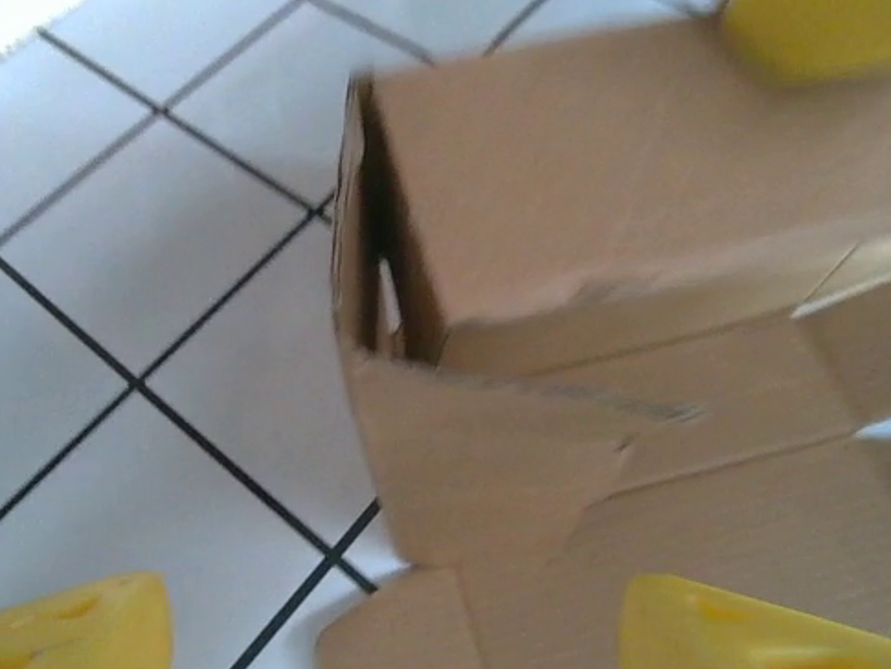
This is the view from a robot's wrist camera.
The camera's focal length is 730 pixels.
What side-to-side motion aligns the claw with the box at (636, 278)? Tell me briefly.
Answer:
3.8 centimeters to the right, roughly.
In the wrist camera, up or down from the end effector centerline, how far is the box at (636, 278)? Tell me briefly.
Answer:
3.2 centimeters up relative to the gripper axis.
How far must I push the gripper forward so the fingertips line up with the box at (636, 278)? Tell me briefly.
Answer:
3.6 centimeters.
